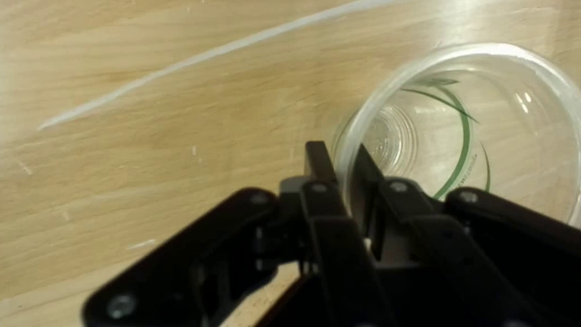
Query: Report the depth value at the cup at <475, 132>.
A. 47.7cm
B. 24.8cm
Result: B
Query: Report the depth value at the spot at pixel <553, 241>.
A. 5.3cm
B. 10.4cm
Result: B
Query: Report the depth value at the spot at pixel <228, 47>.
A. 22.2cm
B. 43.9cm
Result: A
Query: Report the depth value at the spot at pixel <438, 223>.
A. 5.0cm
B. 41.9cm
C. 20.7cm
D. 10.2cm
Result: D
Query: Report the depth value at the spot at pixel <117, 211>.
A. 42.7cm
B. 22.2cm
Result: B
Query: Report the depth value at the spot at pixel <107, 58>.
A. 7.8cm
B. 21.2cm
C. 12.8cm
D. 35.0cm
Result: B
